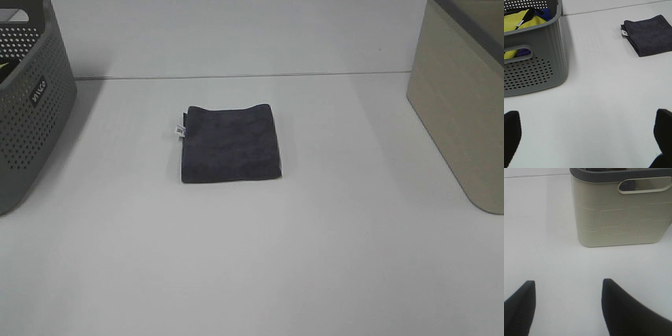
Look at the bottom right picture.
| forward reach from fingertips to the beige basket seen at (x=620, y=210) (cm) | 30.2 |
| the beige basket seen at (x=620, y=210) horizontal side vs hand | right |
